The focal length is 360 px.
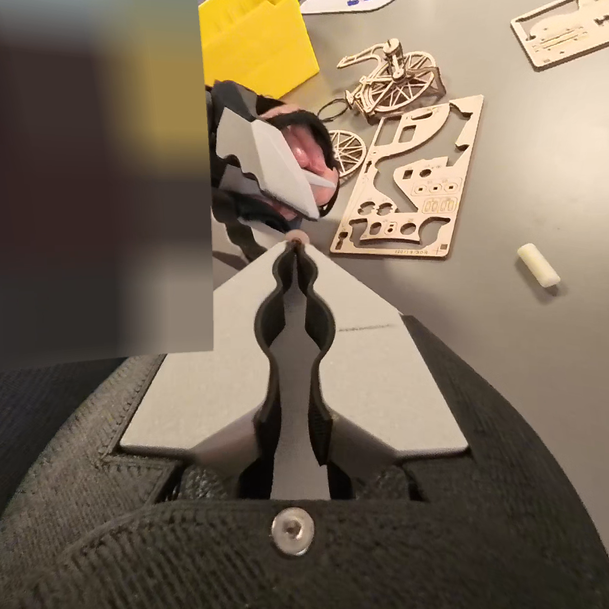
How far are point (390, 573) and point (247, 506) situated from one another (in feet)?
0.067

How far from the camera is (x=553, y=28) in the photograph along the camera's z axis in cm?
30.1

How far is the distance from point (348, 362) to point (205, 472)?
0.037 m

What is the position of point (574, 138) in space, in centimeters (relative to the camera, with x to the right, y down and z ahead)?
(18.4, -11.4, 24.4)

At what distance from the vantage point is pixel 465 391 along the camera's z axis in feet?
0.253

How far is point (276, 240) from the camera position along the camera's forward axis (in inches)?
8.48

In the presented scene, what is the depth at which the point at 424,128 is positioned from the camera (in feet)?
1.020

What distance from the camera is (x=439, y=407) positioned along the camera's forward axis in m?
0.074

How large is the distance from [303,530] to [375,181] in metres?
0.298

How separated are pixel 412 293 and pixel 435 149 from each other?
139 mm

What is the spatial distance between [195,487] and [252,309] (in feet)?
0.156

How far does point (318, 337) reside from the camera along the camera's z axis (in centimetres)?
10.9

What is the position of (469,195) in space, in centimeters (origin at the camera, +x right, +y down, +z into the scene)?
(11.9, -8.0, 26.0)

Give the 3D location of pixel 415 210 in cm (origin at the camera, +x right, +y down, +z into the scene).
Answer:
(8.5, -7.4, 27.7)

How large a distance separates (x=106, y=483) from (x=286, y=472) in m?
0.177

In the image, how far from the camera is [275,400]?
0.257ft

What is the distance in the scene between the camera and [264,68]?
1.412 feet

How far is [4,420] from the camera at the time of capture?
0.201 m
